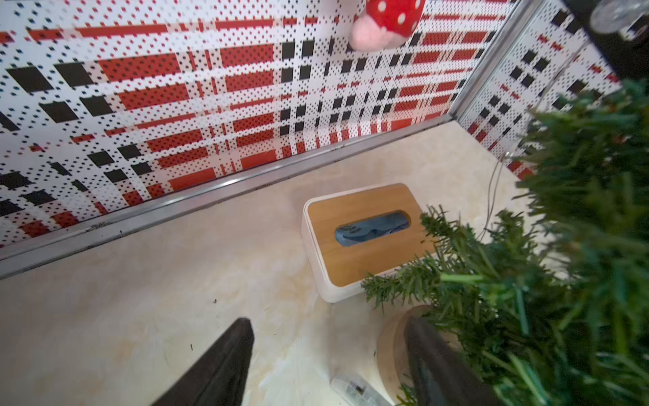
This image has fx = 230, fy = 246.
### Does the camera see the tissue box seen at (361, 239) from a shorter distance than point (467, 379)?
no

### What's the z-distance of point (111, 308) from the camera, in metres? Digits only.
0.265

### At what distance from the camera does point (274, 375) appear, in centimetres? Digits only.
25.7

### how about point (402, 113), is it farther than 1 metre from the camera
no

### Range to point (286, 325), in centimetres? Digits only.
28.5

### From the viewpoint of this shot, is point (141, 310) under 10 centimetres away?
no

